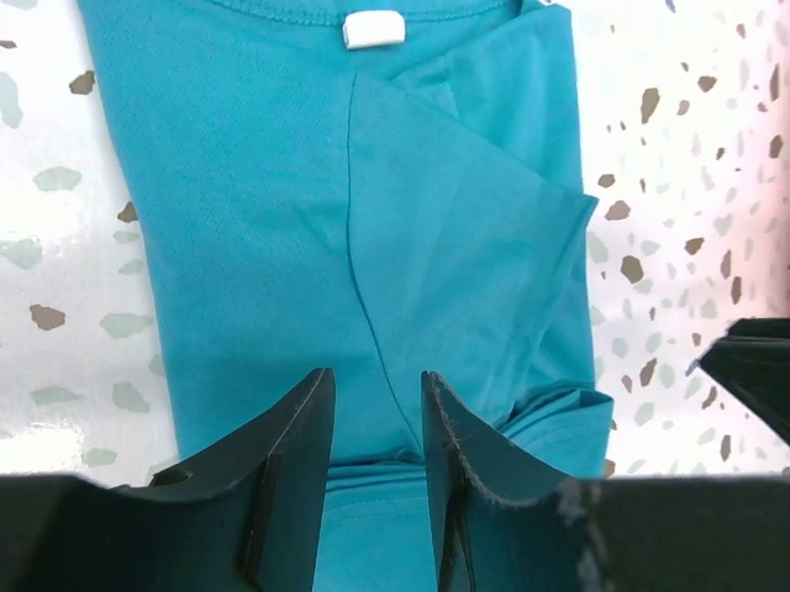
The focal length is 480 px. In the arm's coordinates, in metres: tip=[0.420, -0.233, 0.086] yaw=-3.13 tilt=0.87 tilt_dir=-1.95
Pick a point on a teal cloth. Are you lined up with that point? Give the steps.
Teal cloth: at (368, 215)
Where the gripper would land, going straight down: (319, 347)
Error right in the image ≈ 0.024 m
Error up in the image ≈ 0.059 m
Image right, in the arm's axes = (cos(yaw), sin(yaw)) = (cos(-3.13), sin(-3.13)) = (-1.000, -0.012)
Image up, in the arm's axes = (-sin(yaw), cos(yaw)) = (0.012, -1.000)
Move = error right * image right + error up * image up = 0.024 * (-1.000, -0.012) + 0.059 * (0.012, -1.000) = (-0.023, -0.059) m
New position = tip + move = (0.420, -0.233) + (-0.023, -0.059) = (0.397, -0.292) m
Length of the move = sqrt((-0.023)^2 + (-0.059)^2) = 0.063 m
Lined up (within 0.02 m)? 0.063 >= 0.02, so no
